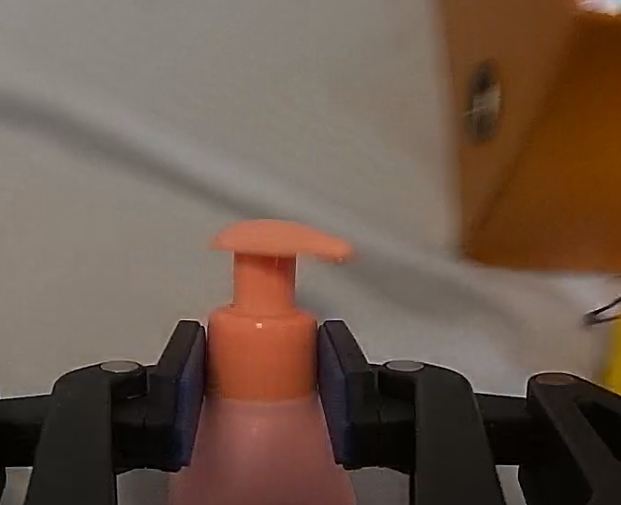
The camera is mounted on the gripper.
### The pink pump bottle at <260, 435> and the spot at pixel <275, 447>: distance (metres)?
About 0.004 metres, straight-line.

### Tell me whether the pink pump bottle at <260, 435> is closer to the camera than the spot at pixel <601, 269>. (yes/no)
yes

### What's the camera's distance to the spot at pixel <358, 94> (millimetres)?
Maybe 259 millimetres.

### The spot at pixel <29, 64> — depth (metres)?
The depth is 0.252 metres.

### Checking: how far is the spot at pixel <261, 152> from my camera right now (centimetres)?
Around 24.3 centimetres.

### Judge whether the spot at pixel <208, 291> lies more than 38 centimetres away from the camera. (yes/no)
no

